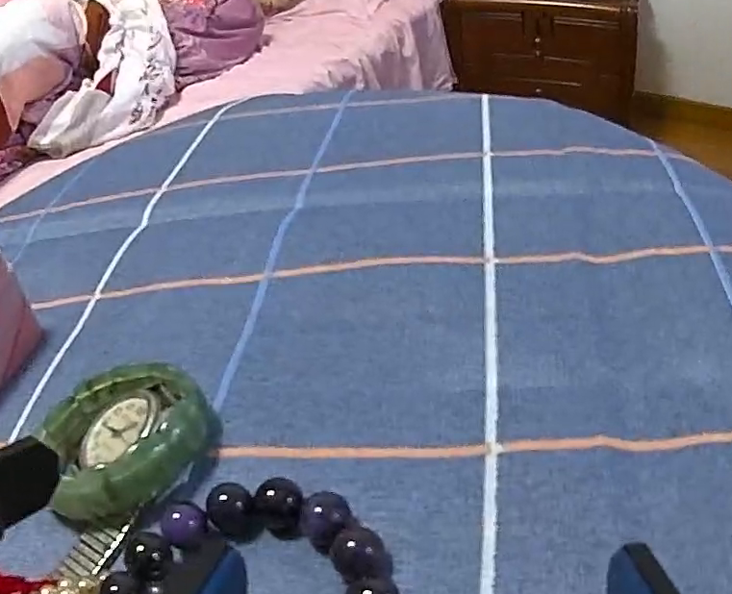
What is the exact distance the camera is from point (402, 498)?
0.507ft

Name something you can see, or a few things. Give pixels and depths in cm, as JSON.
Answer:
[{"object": "wooden nightstand", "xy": [538, 34], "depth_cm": 143.7}]

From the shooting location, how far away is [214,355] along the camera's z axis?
21.6 centimetres

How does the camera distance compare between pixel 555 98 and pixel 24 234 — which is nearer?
pixel 24 234

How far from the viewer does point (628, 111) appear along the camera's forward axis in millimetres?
1457

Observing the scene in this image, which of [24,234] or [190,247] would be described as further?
[24,234]

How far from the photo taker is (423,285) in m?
0.22

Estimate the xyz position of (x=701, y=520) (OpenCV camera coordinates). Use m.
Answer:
(0.087, 0.055, 0.127)

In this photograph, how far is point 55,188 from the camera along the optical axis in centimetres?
37.2

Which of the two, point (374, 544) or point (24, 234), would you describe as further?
point (24, 234)

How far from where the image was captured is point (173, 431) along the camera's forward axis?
0.546ft

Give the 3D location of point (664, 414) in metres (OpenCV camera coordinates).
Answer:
(0.088, 0.033, 0.157)

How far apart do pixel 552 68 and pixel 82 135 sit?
117.5 cm

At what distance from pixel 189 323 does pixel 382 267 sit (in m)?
0.08

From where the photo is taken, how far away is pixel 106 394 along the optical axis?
191 millimetres

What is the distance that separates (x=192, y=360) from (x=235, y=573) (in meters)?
0.13

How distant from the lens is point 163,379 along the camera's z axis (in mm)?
186
